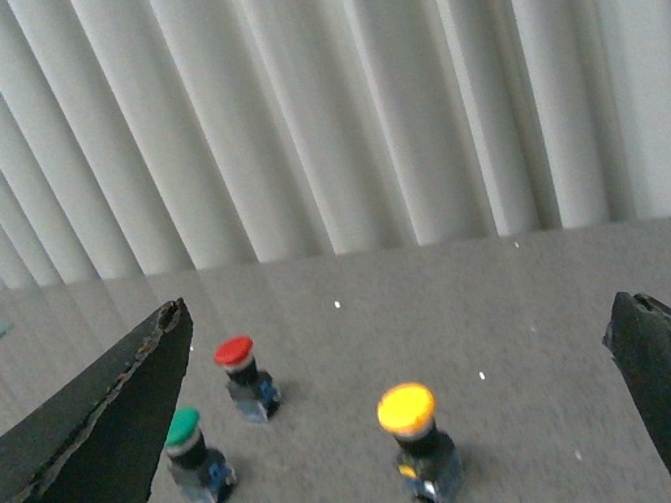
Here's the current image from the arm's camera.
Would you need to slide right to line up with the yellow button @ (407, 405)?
yes

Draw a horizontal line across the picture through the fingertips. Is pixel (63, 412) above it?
no

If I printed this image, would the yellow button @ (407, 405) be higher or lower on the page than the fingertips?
lower

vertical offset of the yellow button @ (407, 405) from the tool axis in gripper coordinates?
down by 212 millimeters

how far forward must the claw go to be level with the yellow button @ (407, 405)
roughly 143 millimeters

